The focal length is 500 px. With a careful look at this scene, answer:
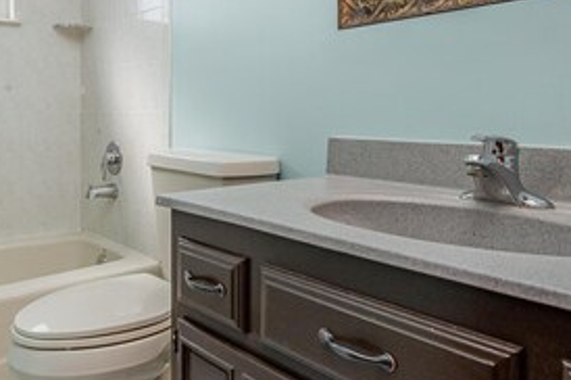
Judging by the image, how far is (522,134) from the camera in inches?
42.1

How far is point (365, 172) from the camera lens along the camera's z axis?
4.17ft

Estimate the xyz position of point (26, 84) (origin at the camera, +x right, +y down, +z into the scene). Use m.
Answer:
(-1.26, -0.50, 2.20)

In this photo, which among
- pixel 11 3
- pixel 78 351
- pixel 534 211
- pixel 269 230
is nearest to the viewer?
pixel 269 230

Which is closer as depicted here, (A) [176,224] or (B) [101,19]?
(A) [176,224]

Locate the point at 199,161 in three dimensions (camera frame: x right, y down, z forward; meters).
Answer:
(-0.26, -0.08, 1.41)

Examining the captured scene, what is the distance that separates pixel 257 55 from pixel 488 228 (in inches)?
32.3

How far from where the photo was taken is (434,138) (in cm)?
118

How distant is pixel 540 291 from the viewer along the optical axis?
572 millimetres

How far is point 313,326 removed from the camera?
794 millimetres

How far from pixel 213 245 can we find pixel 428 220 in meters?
0.43

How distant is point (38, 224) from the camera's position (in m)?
2.35

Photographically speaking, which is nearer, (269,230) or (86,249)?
(269,230)

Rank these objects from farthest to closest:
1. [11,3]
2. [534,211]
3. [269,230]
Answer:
1. [11,3]
2. [534,211]
3. [269,230]

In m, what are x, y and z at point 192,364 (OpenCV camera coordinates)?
(-0.19, 0.33, 1.02)

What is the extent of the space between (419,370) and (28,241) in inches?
83.6

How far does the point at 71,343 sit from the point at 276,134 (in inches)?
30.6

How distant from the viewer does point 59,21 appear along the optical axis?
7.42 ft

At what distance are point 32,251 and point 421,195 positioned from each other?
6.16 ft

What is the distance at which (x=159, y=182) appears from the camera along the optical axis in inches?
61.8

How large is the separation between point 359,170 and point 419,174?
15cm

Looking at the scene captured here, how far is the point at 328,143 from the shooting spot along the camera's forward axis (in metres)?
1.35
